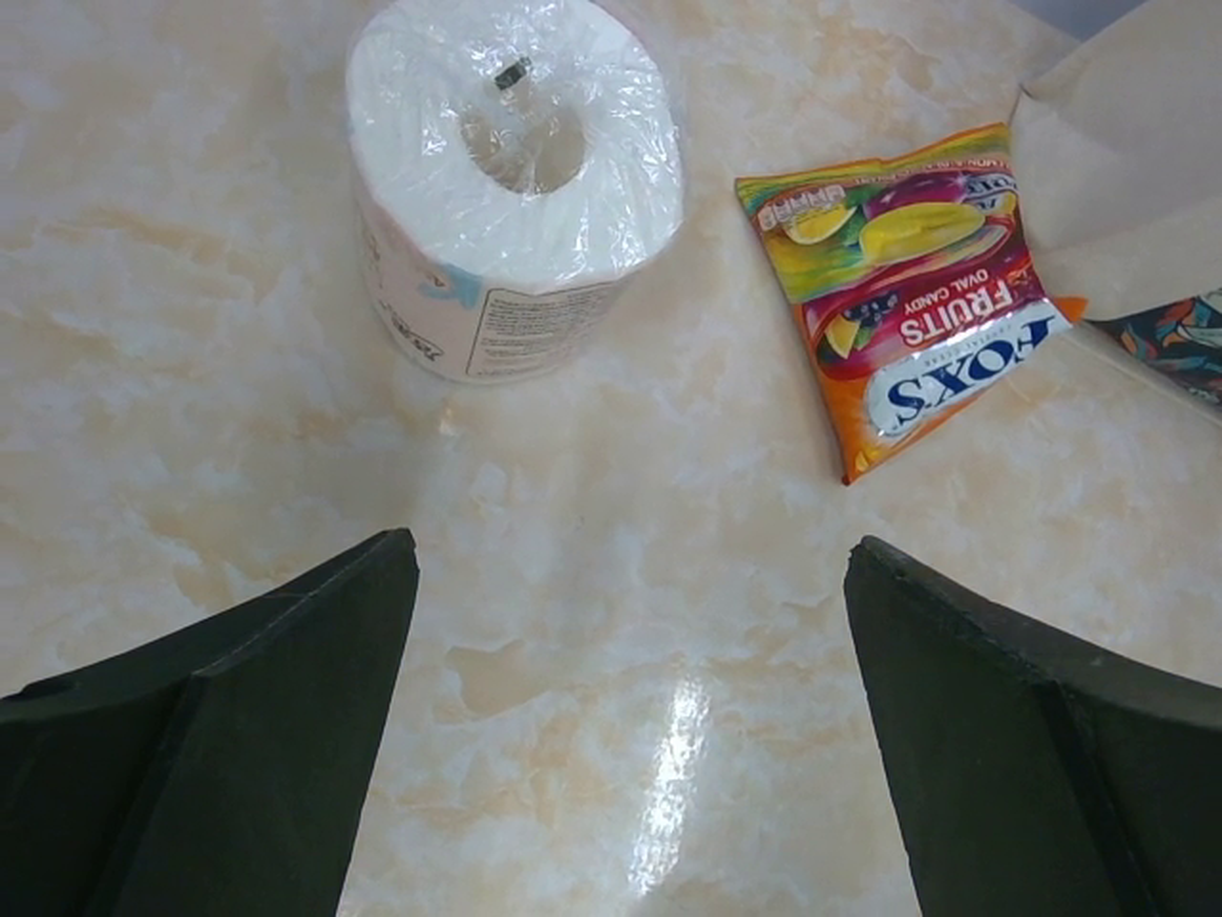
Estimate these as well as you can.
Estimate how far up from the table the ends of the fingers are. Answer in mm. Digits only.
171

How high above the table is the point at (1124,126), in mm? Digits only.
65

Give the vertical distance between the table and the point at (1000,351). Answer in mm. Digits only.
67

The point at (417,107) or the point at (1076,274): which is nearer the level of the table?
point at (1076,274)

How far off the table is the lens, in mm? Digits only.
314

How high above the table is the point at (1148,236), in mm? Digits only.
88

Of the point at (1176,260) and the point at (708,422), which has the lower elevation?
point at (708,422)

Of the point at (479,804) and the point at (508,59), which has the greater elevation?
point at (508,59)

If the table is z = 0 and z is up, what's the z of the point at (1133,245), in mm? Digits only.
79

